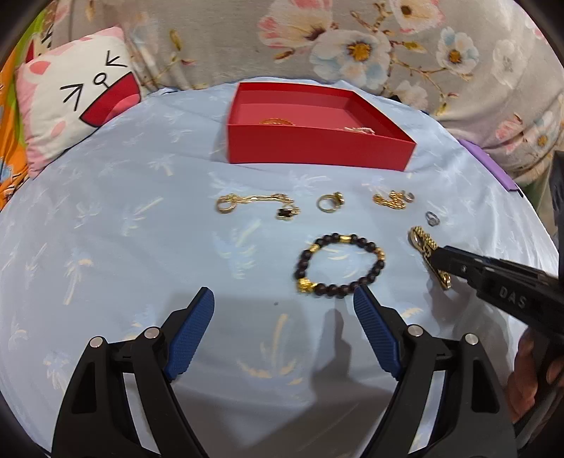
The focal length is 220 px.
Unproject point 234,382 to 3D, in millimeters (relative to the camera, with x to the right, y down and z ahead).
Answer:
(-26, 85, 96)

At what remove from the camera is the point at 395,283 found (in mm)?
148

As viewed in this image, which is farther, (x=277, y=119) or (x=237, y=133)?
(x=277, y=119)

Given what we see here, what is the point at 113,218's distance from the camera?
165mm

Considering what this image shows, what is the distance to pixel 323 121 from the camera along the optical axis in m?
0.351

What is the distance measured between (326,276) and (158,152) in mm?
265

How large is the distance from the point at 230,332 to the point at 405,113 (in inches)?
22.98

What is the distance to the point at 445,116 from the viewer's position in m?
0.478

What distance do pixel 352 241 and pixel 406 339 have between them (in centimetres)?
10.9

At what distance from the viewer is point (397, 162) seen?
0.256m

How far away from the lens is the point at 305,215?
0.624 ft

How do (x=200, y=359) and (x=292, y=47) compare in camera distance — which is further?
(x=292, y=47)

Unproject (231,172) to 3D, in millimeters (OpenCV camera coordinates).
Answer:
(-54, -61, 224)

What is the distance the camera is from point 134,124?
324mm

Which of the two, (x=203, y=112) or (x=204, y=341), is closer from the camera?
(x=204, y=341)

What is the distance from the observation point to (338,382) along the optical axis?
0.099m

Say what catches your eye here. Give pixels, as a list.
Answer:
- beaded bracelet (340,264)

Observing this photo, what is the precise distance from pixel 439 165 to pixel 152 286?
0.452m
